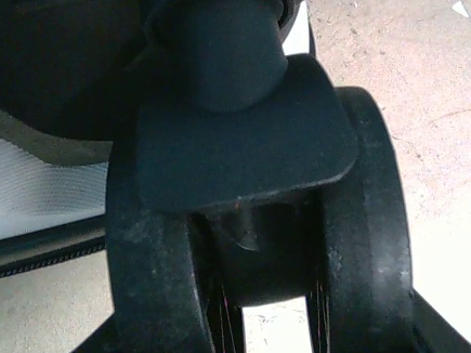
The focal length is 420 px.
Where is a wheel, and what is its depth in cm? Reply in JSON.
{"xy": [360, 299], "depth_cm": 5.8}
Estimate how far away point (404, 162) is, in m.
0.27
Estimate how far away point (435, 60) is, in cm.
28.9
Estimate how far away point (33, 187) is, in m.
0.12
